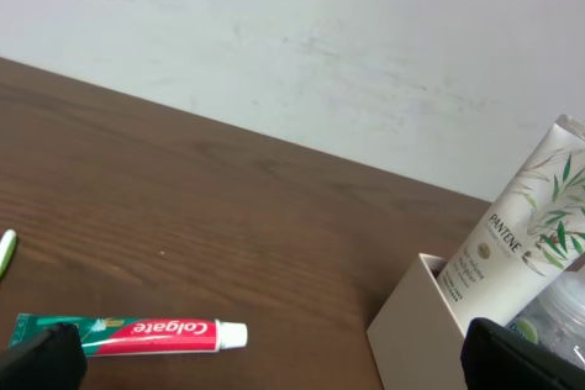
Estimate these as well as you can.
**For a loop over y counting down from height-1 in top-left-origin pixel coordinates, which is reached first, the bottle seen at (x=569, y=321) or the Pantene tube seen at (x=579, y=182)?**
The bottle

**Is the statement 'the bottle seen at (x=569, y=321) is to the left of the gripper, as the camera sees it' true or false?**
False

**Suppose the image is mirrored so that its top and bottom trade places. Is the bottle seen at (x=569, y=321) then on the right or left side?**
Right

